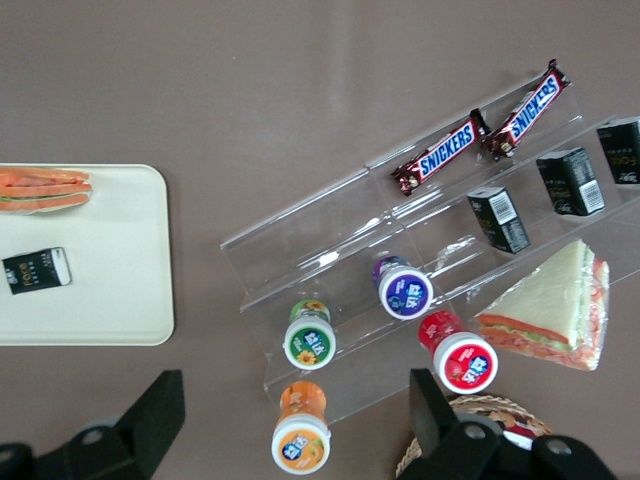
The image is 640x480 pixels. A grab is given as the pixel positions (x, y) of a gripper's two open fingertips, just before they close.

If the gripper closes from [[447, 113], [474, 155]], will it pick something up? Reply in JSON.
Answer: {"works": true}

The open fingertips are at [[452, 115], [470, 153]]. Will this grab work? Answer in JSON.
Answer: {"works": true}

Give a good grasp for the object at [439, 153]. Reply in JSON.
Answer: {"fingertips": [[465, 96], [469, 162]]}

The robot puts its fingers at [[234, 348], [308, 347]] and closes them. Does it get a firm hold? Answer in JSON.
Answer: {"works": false, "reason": "finger_hits_object"}

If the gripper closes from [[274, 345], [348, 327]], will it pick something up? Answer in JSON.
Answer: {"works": true}

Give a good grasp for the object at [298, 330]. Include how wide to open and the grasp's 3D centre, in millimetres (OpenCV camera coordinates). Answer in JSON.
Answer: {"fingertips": [[277, 333], [343, 336]], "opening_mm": 75, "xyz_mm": [-16, 107, 436]}

